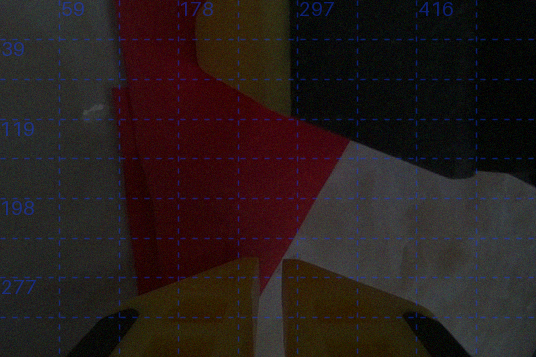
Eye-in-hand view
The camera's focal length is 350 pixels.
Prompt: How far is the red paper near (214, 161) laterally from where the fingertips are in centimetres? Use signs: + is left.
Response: 1.7

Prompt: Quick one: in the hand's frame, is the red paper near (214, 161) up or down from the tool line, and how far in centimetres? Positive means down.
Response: -2.4

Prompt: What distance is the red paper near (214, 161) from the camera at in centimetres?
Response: 10.0

